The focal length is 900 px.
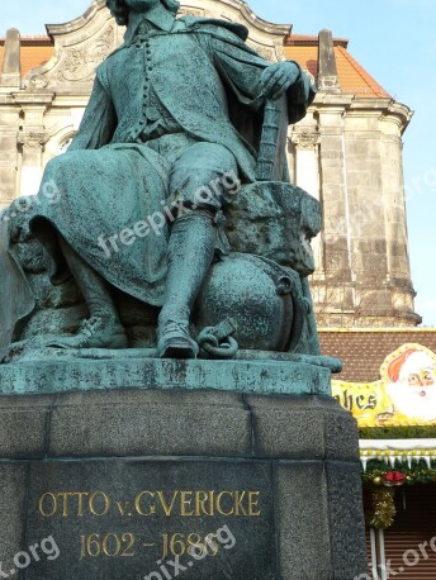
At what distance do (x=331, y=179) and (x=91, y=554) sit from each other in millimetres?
28846

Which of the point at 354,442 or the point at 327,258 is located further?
the point at 327,258

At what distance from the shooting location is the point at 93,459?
4462 millimetres

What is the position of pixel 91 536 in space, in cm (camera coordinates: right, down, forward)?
(-61, 119, 437)

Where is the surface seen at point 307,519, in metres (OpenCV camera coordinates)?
(0.45, 1.15, 4.55)

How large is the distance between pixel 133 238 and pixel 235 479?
156 centimetres

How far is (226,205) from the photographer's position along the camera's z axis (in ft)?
18.1

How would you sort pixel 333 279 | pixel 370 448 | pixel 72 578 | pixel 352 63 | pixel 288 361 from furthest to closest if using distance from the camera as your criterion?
pixel 352 63, pixel 333 279, pixel 370 448, pixel 288 361, pixel 72 578

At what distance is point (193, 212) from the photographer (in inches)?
204

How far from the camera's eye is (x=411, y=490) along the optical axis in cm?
1595

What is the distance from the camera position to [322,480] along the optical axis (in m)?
4.63

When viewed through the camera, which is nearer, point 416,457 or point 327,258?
point 416,457

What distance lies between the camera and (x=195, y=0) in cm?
3200

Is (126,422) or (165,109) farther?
(165,109)

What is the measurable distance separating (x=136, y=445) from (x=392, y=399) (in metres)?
12.7

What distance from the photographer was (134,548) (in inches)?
171

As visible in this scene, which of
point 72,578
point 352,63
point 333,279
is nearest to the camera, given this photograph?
point 72,578

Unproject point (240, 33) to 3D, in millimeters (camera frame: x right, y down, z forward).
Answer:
(163, -1881, 6519)

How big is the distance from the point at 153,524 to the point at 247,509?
47cm

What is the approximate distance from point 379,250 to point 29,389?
28285 mm

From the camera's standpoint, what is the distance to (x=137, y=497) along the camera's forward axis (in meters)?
4.38

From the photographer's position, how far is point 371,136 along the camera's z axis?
33.4 m

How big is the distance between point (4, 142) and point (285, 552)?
3003cm
